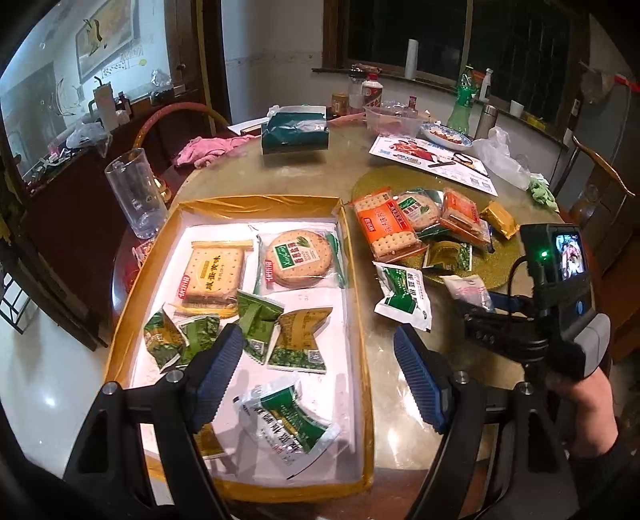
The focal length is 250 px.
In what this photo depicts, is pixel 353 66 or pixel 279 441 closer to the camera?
pixel 279 441

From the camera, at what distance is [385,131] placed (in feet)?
1.85

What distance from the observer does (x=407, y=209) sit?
0.32 m

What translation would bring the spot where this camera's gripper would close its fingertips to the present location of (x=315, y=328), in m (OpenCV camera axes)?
(-0.002, 0.021, 0.075)

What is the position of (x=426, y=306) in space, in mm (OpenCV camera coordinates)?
(115, 45, 240)

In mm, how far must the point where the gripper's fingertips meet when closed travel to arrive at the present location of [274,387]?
84

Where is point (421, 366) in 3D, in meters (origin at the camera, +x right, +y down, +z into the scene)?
(0.040, 0.039, 0.083)

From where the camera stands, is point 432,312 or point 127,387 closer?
point 127,387

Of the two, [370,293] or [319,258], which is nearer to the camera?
[319,258]

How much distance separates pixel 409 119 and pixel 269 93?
1421 mm

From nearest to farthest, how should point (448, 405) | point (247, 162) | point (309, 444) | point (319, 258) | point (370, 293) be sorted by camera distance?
1. point (448, 405)
2. point (309, 444)
3. point (319, 258)
4. point (370, 293)
5. point (247, 162)

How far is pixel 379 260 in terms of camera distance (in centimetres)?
27.6

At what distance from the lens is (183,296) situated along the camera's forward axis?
22.4cm

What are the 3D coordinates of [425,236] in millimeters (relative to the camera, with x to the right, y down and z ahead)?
(142, -36, 301)

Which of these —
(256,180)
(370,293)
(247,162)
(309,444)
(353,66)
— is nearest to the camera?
(309,444)

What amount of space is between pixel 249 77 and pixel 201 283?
1.88 m

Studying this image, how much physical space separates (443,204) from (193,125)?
1520 millimetres

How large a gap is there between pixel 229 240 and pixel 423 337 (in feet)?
0.87

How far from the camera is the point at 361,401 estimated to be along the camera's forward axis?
0.548ft

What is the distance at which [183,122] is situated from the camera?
1.12 meters

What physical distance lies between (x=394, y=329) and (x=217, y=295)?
0.20 meters

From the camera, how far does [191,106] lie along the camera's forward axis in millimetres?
1062

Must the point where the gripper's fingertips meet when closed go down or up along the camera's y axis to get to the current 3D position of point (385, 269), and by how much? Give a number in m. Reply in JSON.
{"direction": "up", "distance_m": 0.029}

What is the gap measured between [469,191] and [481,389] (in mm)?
493

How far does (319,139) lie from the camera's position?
18.30 inches

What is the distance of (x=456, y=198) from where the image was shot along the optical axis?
1.041ft

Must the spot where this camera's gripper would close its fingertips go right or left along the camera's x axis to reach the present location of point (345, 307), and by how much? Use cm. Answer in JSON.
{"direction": "right", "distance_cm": 2.9}
